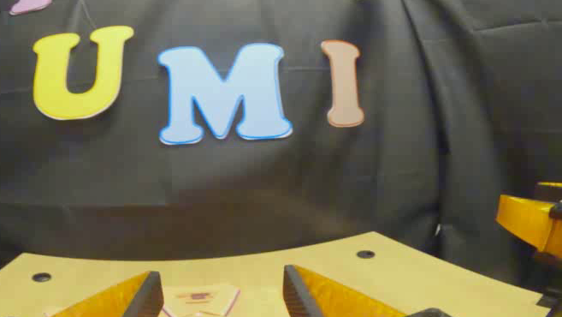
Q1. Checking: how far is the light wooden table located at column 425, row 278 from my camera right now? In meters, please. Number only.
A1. 0.491

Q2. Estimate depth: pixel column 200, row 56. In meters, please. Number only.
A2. 0.718

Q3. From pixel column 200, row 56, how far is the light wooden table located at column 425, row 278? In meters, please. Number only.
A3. 0.876

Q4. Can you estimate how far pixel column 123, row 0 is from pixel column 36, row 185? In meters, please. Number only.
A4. 0.737

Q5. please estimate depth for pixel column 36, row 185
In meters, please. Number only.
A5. 0.566

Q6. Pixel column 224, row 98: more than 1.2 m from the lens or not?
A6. No

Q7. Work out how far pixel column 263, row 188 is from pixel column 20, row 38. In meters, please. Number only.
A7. 1.024

